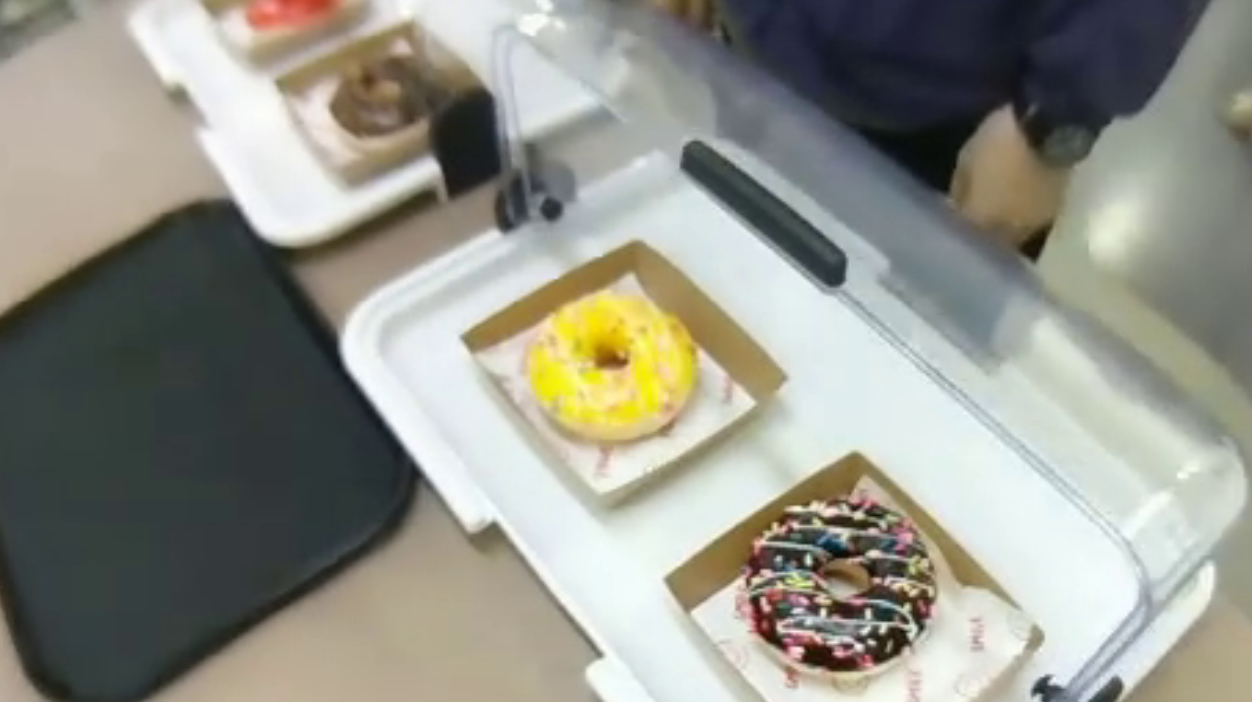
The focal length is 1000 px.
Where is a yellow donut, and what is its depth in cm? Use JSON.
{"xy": [609, 363], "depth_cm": 56.5}
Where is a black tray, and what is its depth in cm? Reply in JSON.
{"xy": [178, 462], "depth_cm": 53.3}
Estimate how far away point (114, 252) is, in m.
0.62
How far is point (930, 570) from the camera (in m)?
0.48
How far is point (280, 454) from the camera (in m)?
0.54
